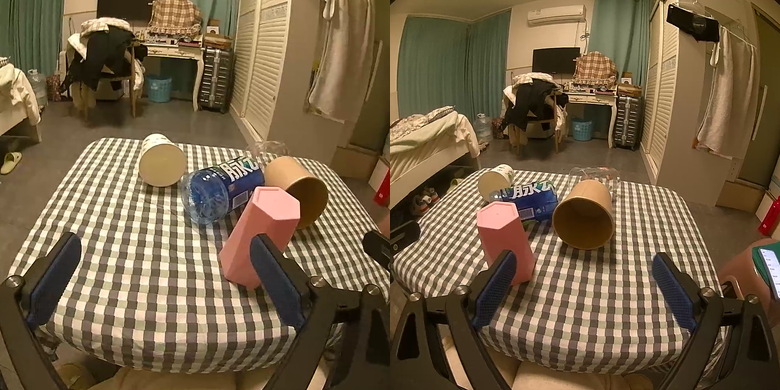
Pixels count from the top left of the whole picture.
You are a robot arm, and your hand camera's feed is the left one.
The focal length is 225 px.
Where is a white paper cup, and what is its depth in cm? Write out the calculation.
Location: (160, 164)
Edges: (144, 182), (174, 143)
Size in the image = sqrt((174 - 144)**2 + (182 - 143)**2) = 49 px
True size ~ 7.4 cm
Depth = focal length * true size / size in the image = 225 * 7.4 / 49 = 34.0 cm
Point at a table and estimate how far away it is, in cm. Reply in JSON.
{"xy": [137, 251], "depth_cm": 24.0}
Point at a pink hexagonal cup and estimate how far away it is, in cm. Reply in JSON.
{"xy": [262, 216], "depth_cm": 17.4}
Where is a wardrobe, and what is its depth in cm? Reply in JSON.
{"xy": [268, 44], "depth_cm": 138.4}
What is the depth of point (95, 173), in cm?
35.9
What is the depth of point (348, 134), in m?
1.248
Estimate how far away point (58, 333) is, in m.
0.152
